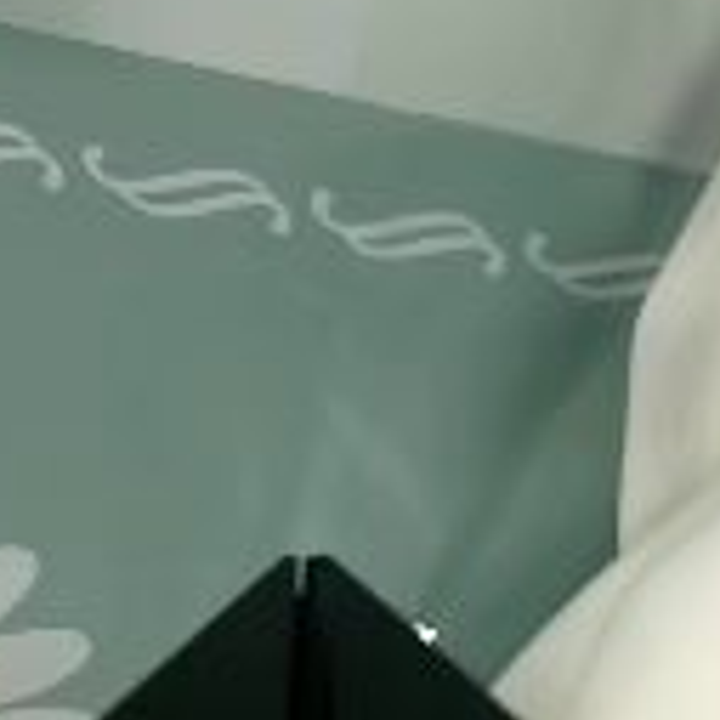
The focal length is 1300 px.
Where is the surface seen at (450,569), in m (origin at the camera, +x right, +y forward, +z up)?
(0.017, 0.247, -0.040)

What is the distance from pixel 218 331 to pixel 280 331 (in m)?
0.010

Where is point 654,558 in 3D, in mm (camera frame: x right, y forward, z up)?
(55, 249, -37)

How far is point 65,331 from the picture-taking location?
21.1cm

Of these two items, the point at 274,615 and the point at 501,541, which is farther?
the point at 501,541

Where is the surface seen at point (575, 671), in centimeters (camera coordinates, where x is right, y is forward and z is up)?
(4.2, 25.7, -6.1)

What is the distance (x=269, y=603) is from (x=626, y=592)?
0.327 ft

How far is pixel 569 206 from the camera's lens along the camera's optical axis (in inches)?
8.59

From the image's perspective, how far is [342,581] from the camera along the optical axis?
0.608 ft

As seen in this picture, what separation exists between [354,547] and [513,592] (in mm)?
32

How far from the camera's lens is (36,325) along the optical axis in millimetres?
210

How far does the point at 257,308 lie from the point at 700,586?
0.104 m

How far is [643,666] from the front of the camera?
260mm

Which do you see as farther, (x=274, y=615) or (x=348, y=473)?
(x=348, y=473)

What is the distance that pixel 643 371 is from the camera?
23.7 cm

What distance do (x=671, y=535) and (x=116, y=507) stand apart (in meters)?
0.103

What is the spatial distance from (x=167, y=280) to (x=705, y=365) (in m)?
0.097

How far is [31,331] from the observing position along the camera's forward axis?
21.1cm

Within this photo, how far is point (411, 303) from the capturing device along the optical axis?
0.219 metres

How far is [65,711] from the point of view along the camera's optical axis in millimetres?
250

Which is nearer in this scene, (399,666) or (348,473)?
(399,666)
